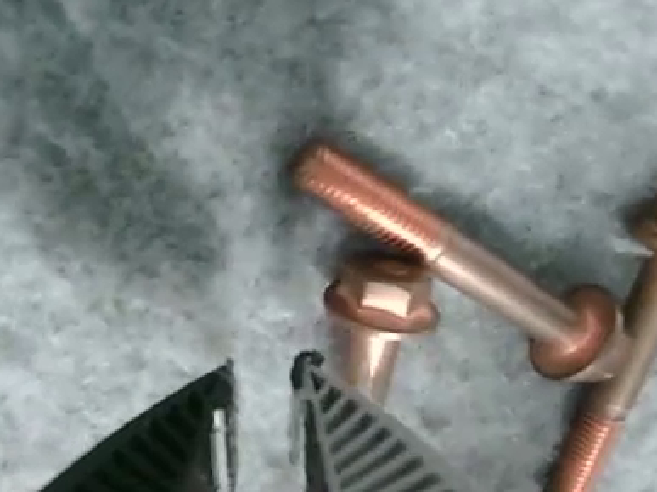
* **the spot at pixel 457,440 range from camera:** 16.4 cm.
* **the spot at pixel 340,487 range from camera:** 9.6 cm.
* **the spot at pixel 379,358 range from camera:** 13.7 cm.
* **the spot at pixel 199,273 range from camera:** 13.1 cm.
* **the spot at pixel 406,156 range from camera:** 13.8 cm.
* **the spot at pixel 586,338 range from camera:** 15.2 cm.
